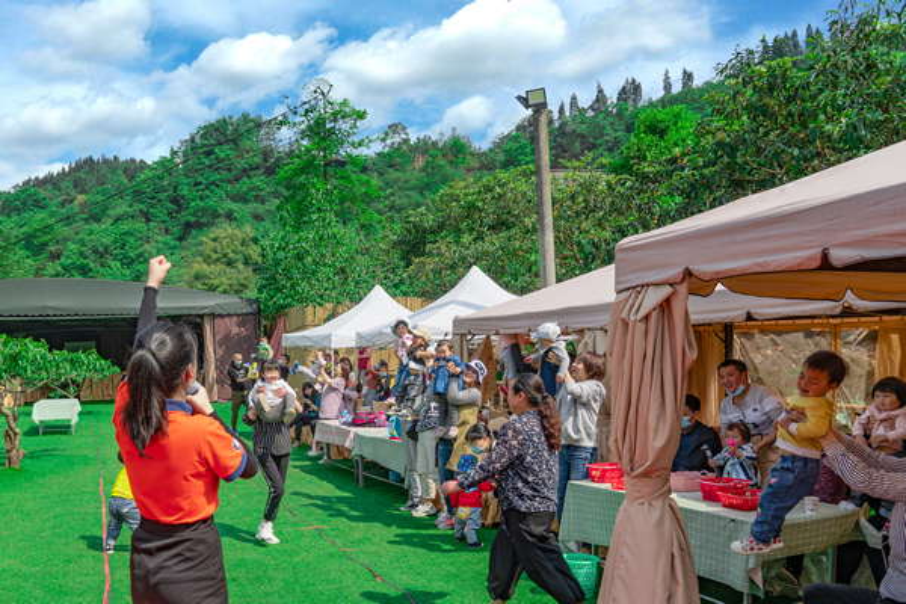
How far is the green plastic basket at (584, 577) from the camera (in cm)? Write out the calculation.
Opposite edges: (566, 553), (590, 597)
Actual span ≈ 36.1 cm
Apparent span = √((590 - 566)² + (597 - 553)²) = 50 px
Focal length ≈ 700 px
Depth = focal length · actual span / apparent span = 700 · 36.1 / 50 = 505.4 cm
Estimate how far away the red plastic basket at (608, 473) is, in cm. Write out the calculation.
Opposite edges: (588, 473), (623, 471)
Actual span ≈ 27.4 cm
Apparent span = √((623 - 588)² + (473 - 471)²) = 35 px
Depth = focal length · actual span / apparent span = 700 · 27.4 / 35 = 548.0 cm
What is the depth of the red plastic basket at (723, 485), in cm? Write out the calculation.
Opposite edges: (699, 486), (749, 486)
Actual span ≈ 34.9 cm
Apparent span = 749 - 699 = 50 px
Depth = focal length · actual span / apparent span = 700 · 34.9 / 50 = 488.6 cm
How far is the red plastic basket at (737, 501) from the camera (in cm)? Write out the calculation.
Opposite edges: (717, 493), (761, 493)
Actual span ≈ 28.7 cm
Apparent span = 761 - 717 = 44 px
Depth = focal length · actual span / apparent span = 700 · 28.7 / 44 = 456.6 cm
